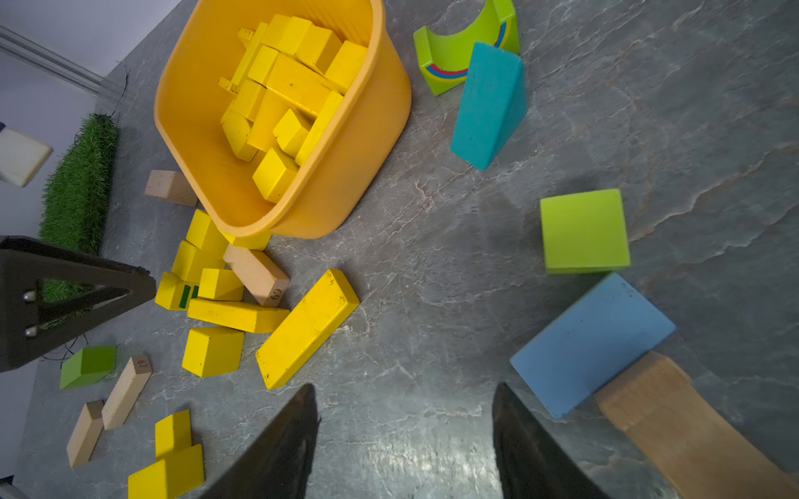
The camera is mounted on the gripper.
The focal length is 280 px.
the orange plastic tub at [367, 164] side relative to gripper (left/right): Left
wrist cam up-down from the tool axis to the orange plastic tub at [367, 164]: Up 4.8 centimeters
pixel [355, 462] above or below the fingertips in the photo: Below
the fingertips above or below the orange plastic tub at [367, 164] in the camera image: Below
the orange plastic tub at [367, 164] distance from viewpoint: 18.7 centimeters
